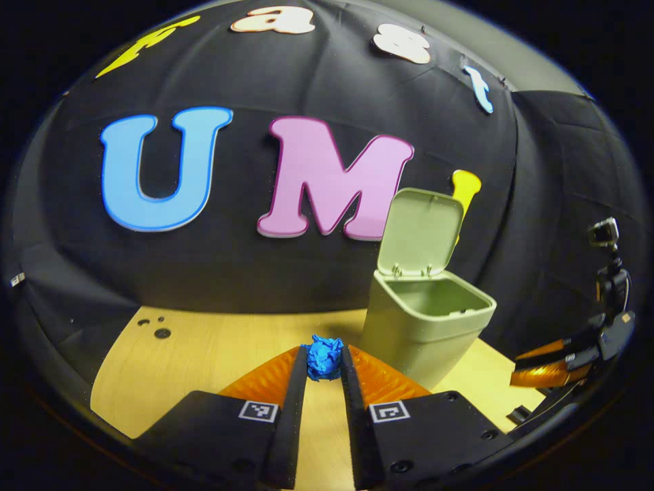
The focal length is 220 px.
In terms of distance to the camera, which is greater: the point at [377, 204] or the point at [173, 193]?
The point at [377, 204].

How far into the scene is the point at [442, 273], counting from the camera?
18.1 inches.

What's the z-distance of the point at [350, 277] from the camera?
22.8 inches.

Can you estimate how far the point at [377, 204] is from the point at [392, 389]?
18.8 inches.

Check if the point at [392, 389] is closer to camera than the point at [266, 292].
Yes.

